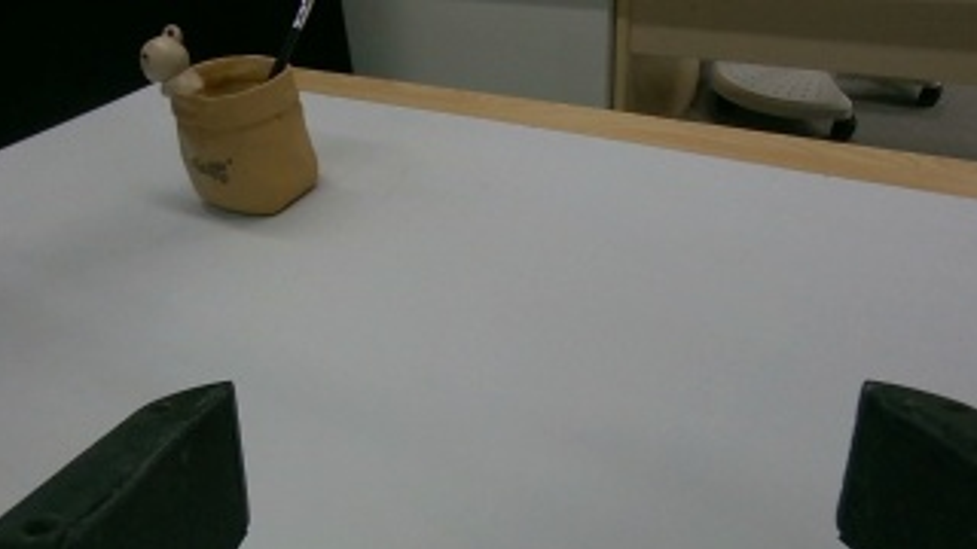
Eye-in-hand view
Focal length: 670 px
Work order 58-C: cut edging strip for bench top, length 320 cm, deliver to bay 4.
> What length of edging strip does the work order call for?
The work order calls for 320 cm of edging strip.
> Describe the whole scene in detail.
A tan, sack-shaped holder with a small round-headed figure on its rim and a dark stick-like item inside stands near the far left of a pale tabletop with a wooden edge. Two dark green gripper fingers reach in from the bottom corners, and the rest of the tabletop is empty. Beyond the table are a dark area, a grey panel, some wooden furniture and a pale base on dark casters.
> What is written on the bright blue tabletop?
The tabletop is white or pale grey, not blue, and no writing is visible on it.
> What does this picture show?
It shows a gripper's view of a mostly empty pale table with a tan, sack-like holder standing near its far left corner.
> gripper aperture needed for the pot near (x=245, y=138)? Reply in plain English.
It measures about 7.8 cm.
